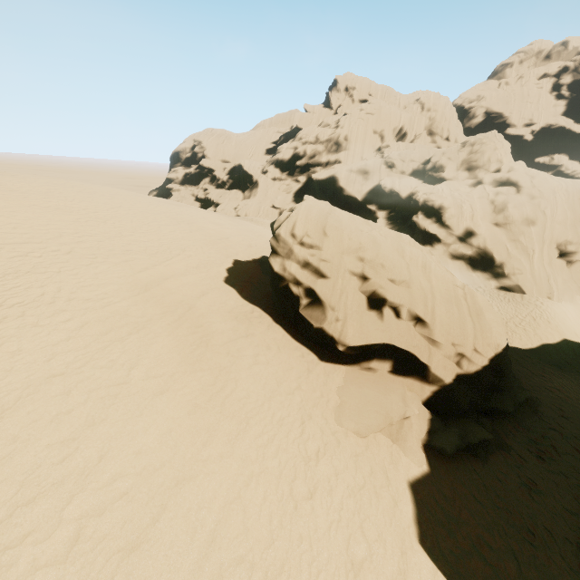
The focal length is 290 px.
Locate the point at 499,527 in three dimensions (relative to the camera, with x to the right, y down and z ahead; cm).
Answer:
(451, 512, 624)

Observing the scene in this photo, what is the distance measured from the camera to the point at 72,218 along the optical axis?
12852 millimetres

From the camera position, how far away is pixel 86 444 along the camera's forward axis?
480cm

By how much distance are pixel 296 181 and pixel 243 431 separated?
47172mm

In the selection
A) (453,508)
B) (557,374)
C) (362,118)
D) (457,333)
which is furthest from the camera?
(362,118)

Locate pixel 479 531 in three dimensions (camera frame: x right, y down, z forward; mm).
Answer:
(3923, 4990, 5992)

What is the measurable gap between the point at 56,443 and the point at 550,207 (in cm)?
3265

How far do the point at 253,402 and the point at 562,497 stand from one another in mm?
8269

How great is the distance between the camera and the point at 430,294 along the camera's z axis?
9344 millimetres

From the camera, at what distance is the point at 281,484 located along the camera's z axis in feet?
17.9

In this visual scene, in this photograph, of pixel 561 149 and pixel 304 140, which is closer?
pixel 304 140

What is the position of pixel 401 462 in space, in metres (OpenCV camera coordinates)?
(2.64, 4.07, 6.84)

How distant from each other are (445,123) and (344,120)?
17.8 metres

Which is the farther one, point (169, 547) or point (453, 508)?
point (453, 508)

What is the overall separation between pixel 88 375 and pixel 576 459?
1343cm

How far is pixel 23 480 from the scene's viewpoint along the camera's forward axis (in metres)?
4.15

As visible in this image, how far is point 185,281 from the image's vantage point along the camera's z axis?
10891 mm

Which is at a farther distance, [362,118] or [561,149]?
[561,149]

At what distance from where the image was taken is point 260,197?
4697cm

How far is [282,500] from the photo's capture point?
17.1ft

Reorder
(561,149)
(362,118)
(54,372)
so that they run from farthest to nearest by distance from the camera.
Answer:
1. (561,149)
2. (362,118)
3. (54,372)

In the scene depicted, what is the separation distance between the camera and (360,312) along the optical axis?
367 inches

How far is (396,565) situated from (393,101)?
65.5m
